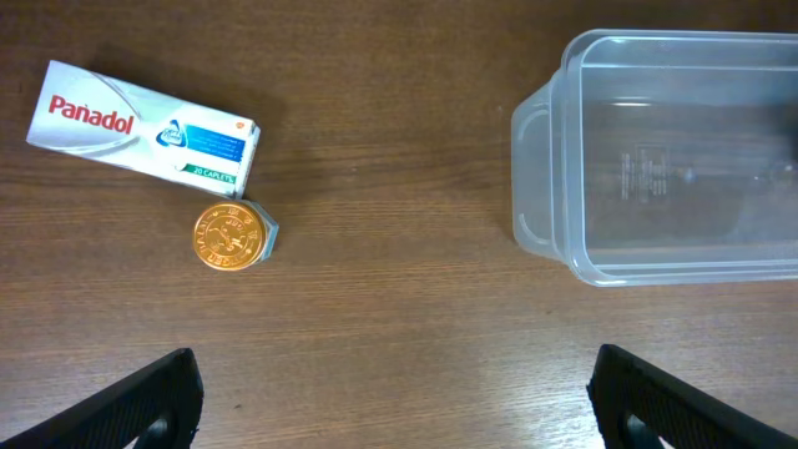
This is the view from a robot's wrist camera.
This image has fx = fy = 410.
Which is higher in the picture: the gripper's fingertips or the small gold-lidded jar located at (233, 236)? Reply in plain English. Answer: In the picture, the small gold-lidded jar located at (233, 236) appears higher than the gripper's fingertips.
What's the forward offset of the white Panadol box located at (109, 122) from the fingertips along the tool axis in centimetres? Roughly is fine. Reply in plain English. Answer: For the fingertips to be even with the white Panadol box located at (109, 122), the arm must advance 17 cm.
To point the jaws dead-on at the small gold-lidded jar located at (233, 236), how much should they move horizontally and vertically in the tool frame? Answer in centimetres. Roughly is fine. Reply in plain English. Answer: Aligning the claw with the small gold-lidded jar located at (233, 236) in gripper coordinates takes 9 cm left and 3 cm down.
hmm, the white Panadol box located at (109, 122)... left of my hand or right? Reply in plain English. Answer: Measured against the claw, the white Panadol box located at (109, 122) lies left.
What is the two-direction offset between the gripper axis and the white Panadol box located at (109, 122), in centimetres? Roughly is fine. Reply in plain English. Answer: To center the white Panadol box located at (109, 122) on the tool axis, the gripper moves 17 cm left and 2 cm up.
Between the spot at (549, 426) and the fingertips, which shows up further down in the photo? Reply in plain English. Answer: The spot at (549, 426) is further down in the photo.
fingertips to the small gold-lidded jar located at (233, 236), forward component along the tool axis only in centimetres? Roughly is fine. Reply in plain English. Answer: The forward distance from the fingertips along the gripper's pointing direction to the small gold-lidded jar located at (233, 236) is 13 cm.
